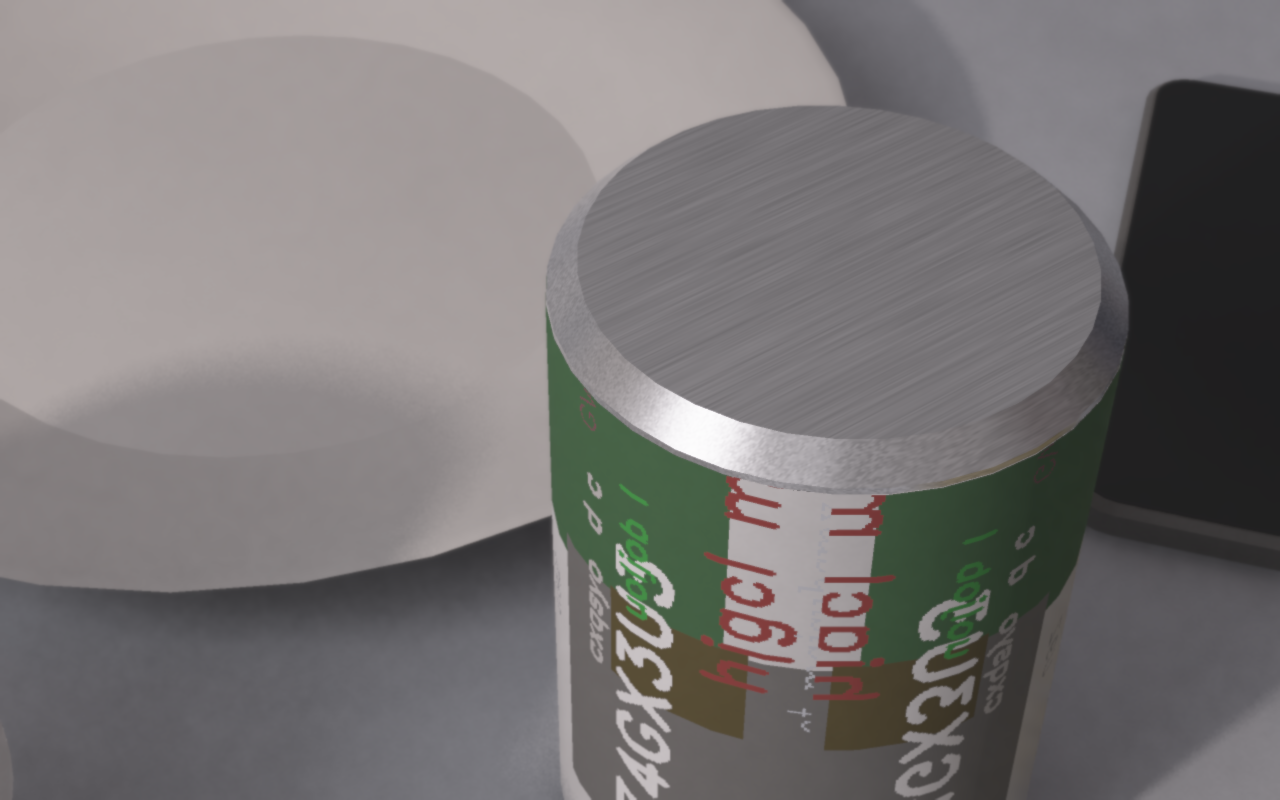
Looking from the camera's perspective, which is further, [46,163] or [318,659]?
[46,163]

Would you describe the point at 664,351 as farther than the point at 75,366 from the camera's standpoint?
No

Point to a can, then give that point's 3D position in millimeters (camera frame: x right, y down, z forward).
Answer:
(820, 459), at (21, 7, 242)

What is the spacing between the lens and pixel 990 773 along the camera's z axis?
11.56 inches

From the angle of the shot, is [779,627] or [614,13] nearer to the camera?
[779,627]

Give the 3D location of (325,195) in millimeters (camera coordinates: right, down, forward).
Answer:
(-67, -43, 447)

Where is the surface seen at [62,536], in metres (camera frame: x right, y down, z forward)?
(-0.097, 0.023, 0.355)

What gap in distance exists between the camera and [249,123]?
18.34 inches

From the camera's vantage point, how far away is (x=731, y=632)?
0.263 metres

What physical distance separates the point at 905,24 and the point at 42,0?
20.2 centimetres

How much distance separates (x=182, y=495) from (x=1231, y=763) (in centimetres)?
18.6

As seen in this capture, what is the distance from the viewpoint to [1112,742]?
13.69 inches

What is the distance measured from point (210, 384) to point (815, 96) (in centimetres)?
13.9

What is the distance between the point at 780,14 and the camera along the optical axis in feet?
1.514

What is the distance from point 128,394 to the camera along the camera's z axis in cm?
40.2

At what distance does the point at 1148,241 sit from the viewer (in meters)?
0.431

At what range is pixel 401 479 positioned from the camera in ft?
1.235

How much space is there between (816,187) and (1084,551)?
130 millimetres
